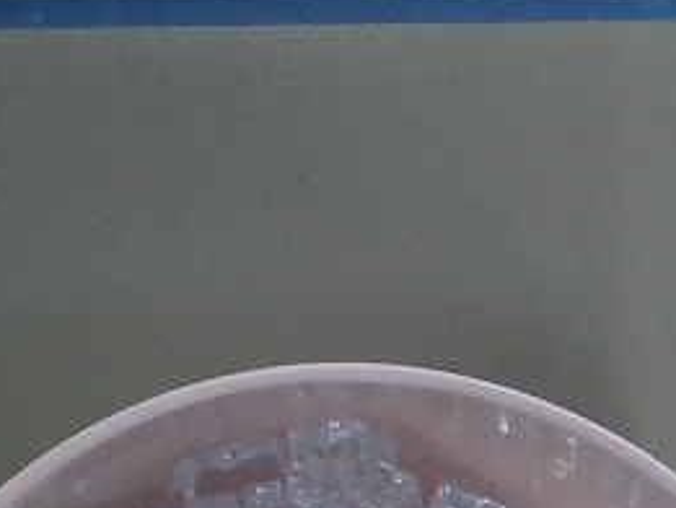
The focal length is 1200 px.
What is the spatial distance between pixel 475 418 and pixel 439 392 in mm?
13

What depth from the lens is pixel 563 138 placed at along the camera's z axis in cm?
34.2

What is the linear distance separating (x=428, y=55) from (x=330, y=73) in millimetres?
28

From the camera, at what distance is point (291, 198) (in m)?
0.331

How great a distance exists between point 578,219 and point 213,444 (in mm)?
136

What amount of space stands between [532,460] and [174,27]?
0.160 metres

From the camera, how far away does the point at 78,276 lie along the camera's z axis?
322 millimetres

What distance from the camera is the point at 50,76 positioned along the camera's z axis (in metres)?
0.329

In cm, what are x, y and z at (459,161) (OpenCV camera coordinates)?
(3.3, -2.5, 33.8)

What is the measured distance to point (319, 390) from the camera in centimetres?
23.1

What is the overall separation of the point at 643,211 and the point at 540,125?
0.037m

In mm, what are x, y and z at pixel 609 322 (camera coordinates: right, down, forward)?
(73, 19, 336)

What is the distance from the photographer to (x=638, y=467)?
0.228 m

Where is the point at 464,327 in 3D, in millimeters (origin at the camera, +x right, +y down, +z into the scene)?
(34, 20, 331)

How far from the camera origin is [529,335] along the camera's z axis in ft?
1.093

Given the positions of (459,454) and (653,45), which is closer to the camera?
(459,454)

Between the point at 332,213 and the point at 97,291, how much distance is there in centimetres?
6.8

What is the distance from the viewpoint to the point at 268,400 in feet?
0.763

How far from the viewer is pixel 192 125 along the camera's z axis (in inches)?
13.04

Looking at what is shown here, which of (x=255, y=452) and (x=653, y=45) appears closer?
(x=255, y=452)
